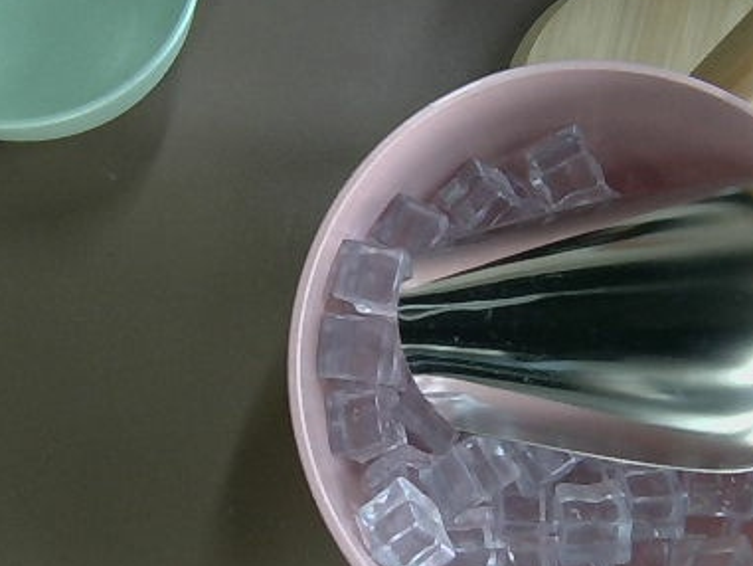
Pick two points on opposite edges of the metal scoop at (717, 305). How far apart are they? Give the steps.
True span ~ 8.4 cm
Edges: (698, 199), (748, 467)
Span in pixels = sqrt((748 - 698)**2 + (467 - 199)**2) = 273 px
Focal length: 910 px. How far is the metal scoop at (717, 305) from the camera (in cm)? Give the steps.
Distance from the camera = focal length * true span / span in pixels = 910 * 8.4 / 273 = 28.0 cm
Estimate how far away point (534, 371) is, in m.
0.278
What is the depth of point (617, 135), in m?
0.325
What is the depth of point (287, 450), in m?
0.357
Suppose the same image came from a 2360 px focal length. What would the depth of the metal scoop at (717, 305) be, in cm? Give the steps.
Distance from the camera = focal length * true span / span in pixels = 2360 * 8.4 / 273 = 72.6 cm
